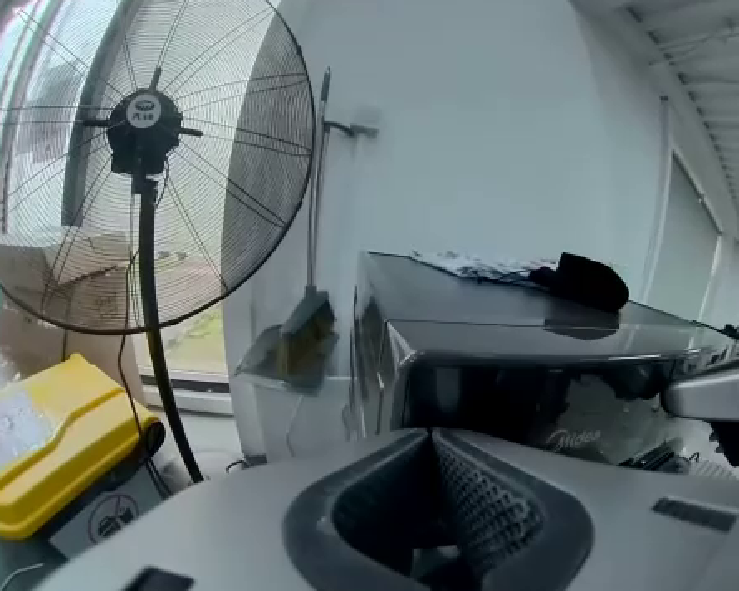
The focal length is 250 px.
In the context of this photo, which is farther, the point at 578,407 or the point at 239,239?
the point at 239,239

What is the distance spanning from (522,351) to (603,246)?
1.54m

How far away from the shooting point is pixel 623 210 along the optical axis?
98.3 cm

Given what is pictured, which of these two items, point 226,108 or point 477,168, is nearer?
point 226,108

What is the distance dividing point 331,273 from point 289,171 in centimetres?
32.7

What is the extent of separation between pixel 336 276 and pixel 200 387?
90.5 cm

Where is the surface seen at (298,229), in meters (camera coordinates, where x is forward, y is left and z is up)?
(0.752, 0.216, 0.194)

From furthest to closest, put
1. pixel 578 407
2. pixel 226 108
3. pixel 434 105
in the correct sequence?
pixel 434 105 → pixel 226 108 → pixel 578 407

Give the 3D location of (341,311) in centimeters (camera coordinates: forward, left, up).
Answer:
(84.1, 9.4, -5.2)

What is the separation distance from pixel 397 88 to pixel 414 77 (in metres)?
0.08

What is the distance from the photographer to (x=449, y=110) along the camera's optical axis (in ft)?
2.41

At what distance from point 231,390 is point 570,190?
5.354ft

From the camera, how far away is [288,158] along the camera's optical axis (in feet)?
2.28

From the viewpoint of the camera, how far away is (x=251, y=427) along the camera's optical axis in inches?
33.91

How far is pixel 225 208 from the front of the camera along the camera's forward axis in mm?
700

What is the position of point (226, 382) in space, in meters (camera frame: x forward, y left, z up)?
(1.118, 0.683, -0.396)

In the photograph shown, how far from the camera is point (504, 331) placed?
0.12 meters

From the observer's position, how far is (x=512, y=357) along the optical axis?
0.10m

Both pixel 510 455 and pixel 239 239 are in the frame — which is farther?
pixel 239 239

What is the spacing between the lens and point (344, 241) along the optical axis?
79.3 cm

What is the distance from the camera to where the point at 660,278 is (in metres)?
1.15

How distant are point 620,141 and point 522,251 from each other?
3.476ft

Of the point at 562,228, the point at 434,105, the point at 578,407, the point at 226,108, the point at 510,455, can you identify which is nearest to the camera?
the point at 510,455
